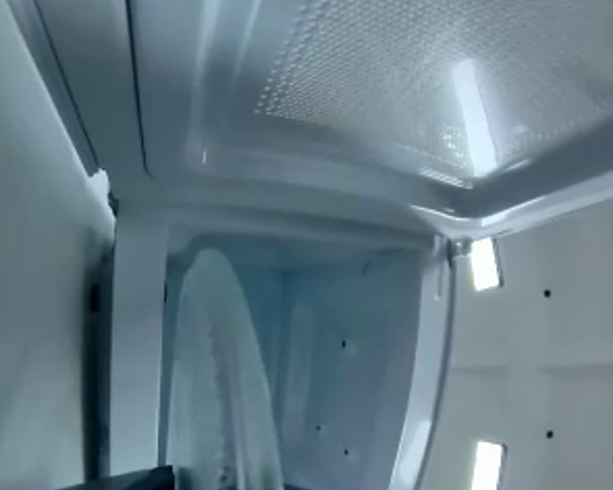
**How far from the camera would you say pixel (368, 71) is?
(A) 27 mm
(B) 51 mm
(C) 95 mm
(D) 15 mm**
C

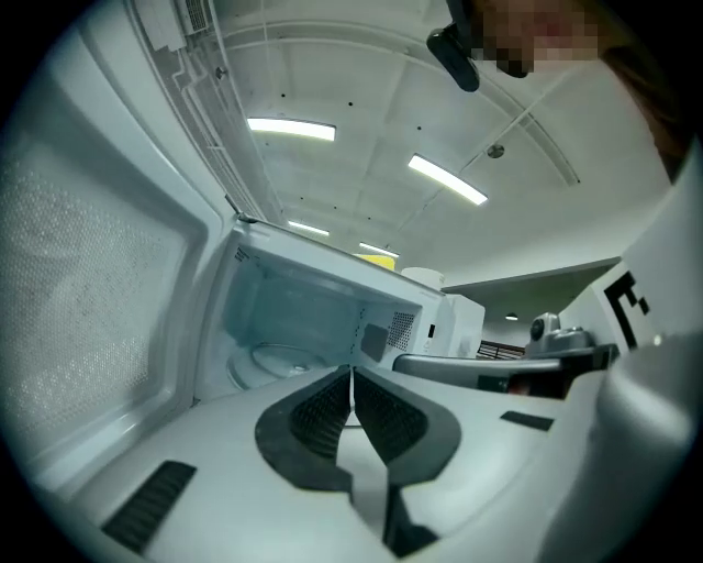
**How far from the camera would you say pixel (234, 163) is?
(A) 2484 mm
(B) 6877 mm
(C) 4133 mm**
A

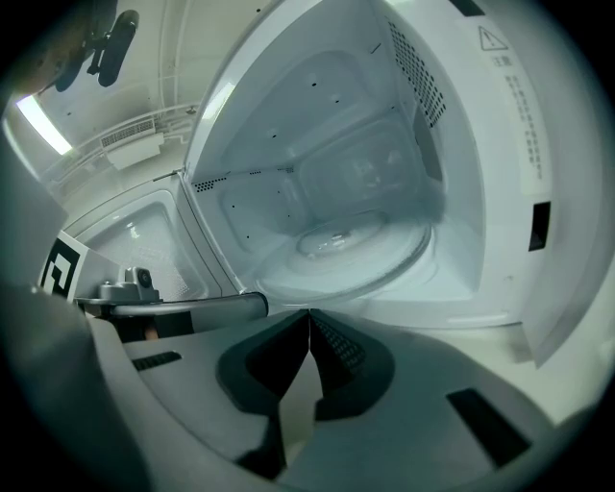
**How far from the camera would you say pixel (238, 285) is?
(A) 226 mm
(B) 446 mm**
A

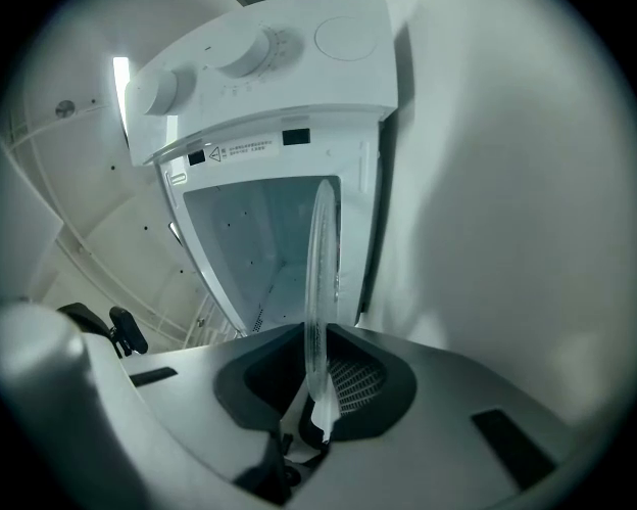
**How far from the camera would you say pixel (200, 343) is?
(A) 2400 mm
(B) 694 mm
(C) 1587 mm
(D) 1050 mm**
A

